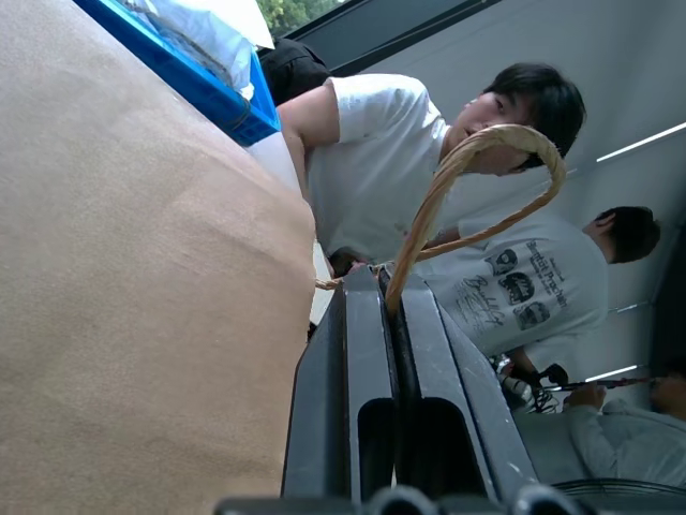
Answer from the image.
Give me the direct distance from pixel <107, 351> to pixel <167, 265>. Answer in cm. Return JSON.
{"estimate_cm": 4.3}
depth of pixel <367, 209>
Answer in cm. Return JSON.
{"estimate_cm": 92.8}
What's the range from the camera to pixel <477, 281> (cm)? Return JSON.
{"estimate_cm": 100.4}
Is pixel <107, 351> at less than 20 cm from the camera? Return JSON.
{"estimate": true}
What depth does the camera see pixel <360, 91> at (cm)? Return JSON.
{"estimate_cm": 84.0}
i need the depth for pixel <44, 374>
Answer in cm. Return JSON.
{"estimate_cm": 11.9}
